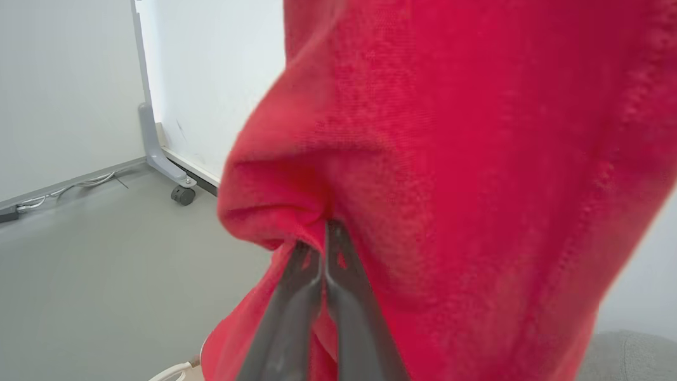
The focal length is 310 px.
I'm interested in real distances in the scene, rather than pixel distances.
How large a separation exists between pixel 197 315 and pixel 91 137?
54.3 centimetres

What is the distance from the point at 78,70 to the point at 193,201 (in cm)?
41.9

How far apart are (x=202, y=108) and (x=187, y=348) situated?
60.5 centimetres

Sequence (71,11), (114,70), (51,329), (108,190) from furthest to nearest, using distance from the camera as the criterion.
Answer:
(108,190), (114,70), (71,11), (51,329)

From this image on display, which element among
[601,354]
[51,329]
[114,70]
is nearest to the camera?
[601,354]

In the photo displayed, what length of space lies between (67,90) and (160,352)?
0.630 m

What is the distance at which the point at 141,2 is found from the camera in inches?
29.44

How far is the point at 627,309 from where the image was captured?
44.7 centimetres

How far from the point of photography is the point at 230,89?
773mm

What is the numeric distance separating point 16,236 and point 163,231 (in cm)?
33.4

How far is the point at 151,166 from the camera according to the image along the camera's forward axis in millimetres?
986

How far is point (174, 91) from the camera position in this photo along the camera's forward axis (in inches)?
34.73

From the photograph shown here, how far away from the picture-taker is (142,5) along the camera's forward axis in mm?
751

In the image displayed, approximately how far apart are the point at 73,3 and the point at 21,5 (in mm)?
95

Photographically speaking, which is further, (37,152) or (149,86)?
(149,86)

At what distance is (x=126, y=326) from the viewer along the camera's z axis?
0.575 metres

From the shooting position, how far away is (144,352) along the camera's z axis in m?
0.535

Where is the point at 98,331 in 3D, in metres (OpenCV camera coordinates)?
(-0.464, 0.271, 0.552)

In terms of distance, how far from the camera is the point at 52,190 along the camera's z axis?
75.8 centimetres

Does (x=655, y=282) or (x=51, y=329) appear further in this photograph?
(x=51, y=329)

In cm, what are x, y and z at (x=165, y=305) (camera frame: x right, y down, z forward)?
(-37.3, 24.5, 63.2)

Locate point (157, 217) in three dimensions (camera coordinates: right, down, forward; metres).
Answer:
(-0.512, 0.076, 0.857)

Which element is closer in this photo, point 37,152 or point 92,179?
point 37,152
